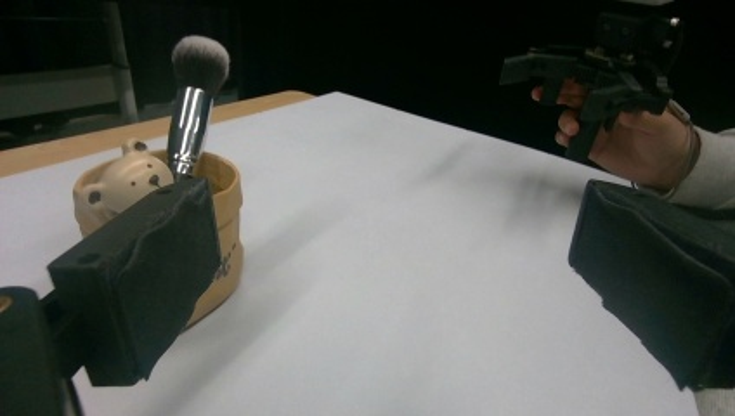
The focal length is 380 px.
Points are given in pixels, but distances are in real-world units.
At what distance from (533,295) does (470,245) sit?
66mm

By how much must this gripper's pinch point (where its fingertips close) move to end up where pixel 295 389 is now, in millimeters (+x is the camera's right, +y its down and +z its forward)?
(-46, 88, 75)

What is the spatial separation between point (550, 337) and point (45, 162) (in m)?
0.469

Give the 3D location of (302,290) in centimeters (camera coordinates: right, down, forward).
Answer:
(-4.3, 5.4, 24.6)

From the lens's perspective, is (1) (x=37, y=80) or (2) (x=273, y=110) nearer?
(2) (x=273, y=110)

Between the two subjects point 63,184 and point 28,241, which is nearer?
point 28,241

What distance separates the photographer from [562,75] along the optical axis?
37.7 centimetres

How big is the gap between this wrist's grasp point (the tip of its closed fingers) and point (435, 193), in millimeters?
297

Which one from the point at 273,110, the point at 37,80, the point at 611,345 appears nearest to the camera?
the point at 611,345

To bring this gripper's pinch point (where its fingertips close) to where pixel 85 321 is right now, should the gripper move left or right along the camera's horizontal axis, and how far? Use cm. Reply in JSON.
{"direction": "left", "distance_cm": 5.3}

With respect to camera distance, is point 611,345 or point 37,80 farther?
point 37,80

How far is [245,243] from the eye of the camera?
0.280 metres

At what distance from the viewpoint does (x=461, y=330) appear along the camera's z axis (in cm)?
23.7

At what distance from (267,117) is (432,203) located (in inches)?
11.21

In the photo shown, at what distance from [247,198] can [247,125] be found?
0.189m

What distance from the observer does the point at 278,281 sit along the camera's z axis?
0.250 metres

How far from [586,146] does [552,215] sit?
83mm

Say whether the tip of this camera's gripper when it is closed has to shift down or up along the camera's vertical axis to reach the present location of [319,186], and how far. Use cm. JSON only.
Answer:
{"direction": "up", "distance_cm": 2.4}

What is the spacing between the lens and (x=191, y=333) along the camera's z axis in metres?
0.205

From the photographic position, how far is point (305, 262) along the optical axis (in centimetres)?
27.1

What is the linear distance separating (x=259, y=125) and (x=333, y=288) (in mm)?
316

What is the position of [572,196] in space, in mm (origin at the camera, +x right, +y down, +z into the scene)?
(245, -14, 448)

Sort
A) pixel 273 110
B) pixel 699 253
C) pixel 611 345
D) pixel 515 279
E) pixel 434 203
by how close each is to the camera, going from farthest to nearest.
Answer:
pixel 273 110
pixel 434 203
pixel 515 279
pixel 611 345
pixel 699 253

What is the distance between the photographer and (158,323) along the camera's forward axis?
6.6 cm

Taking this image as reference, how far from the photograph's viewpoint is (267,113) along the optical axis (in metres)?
0.541

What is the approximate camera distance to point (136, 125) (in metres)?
0.482

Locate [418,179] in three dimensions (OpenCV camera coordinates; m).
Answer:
(0.057, -0.032, 0.424)
